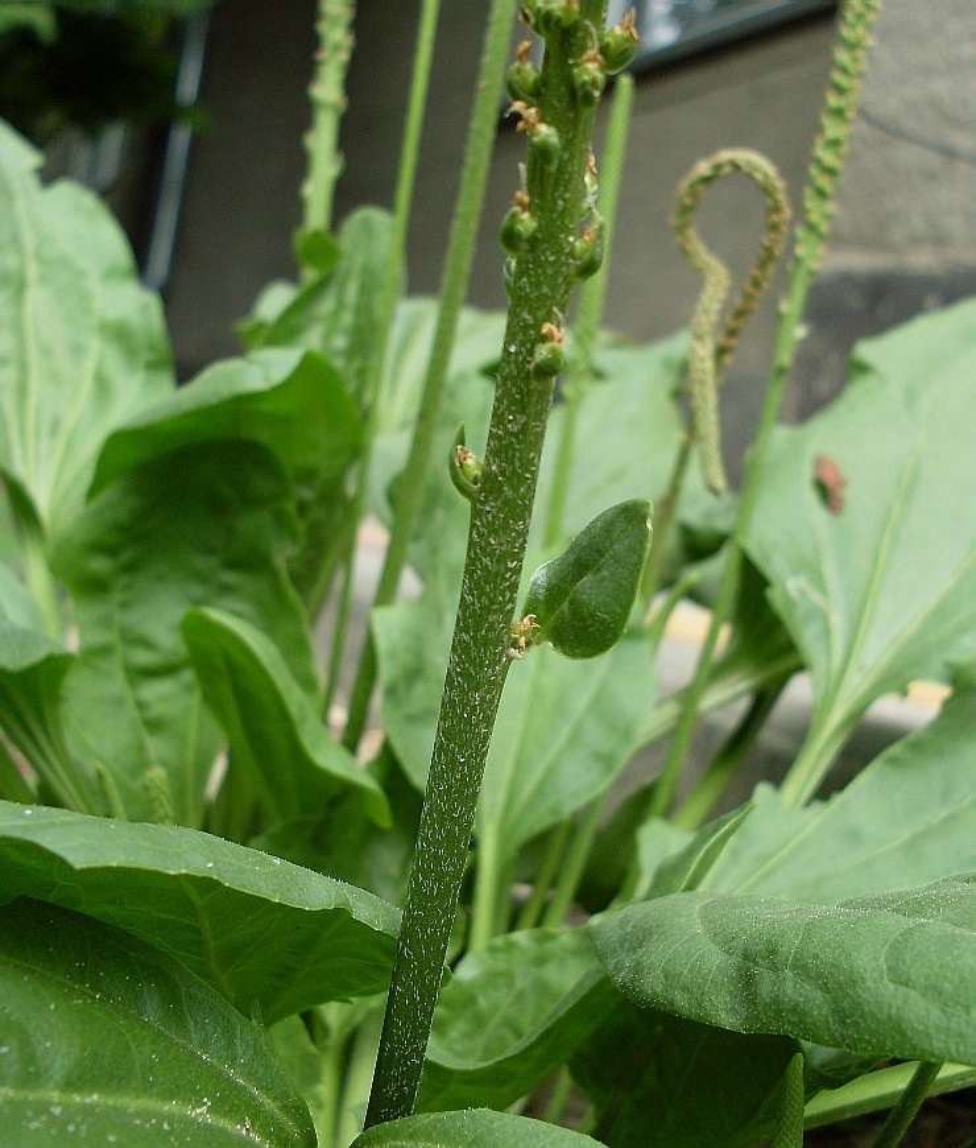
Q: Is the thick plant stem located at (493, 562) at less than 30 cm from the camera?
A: yes
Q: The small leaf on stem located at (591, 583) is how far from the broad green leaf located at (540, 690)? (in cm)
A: Just about 7.8 cm.
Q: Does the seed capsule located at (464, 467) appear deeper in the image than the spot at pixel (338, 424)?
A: no
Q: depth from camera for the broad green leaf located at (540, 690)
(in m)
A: The depth is 0.187 m.
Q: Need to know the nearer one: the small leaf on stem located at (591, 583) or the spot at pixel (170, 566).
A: I'd say the small leaf on stem located at (591, 583).
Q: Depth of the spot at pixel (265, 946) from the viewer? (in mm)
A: The camera is 124 mm from the spot at pixel (265, 946).
